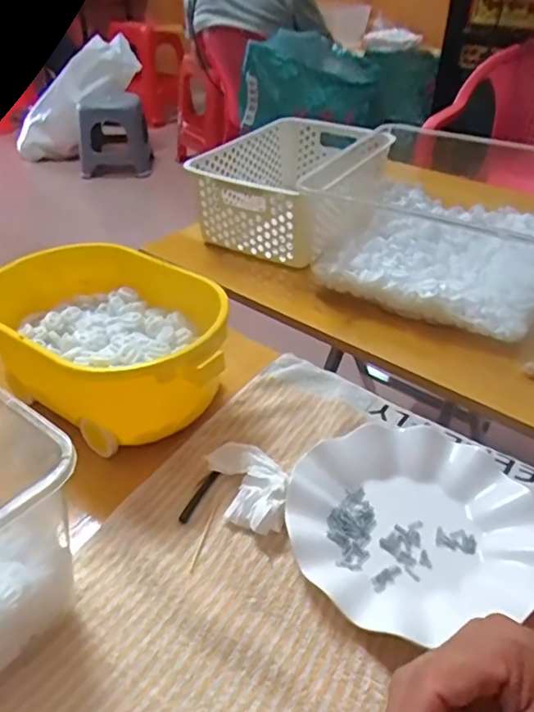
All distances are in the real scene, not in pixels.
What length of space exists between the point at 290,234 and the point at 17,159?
2069 millimetres

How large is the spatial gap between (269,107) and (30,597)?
136.5 cm

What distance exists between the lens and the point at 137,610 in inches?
14.73

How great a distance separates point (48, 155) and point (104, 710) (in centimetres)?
256.0

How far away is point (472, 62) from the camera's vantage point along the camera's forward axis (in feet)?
5.340

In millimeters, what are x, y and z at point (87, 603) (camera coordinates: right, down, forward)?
(-122, 168, 379)

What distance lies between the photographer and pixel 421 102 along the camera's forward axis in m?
1.819

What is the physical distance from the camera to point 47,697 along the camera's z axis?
1.091ft

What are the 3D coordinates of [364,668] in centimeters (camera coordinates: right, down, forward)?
(6.0, 19.2, 34.2)

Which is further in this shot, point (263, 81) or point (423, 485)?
point (263, 81)

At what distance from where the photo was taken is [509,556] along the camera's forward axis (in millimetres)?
396

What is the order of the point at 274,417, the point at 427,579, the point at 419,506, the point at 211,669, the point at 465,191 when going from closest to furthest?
the point at 211,669
the point at 427,579
the point at 419,506
the point at 274,417
the point at 465,191

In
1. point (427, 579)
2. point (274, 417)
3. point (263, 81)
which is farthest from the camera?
point (263, 81)

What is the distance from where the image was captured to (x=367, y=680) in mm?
337

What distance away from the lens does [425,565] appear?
402 millimetres

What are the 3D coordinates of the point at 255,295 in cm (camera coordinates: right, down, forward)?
(-1.5, -7.7, 71.0)

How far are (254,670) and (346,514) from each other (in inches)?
5.12

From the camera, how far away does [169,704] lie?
33.0cm

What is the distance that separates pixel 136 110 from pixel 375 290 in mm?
1966

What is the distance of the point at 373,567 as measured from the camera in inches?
15.31

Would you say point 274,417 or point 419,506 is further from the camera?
point 274,417

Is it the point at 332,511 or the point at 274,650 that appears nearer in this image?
the point at 274,650

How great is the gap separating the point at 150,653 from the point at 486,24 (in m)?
1.702
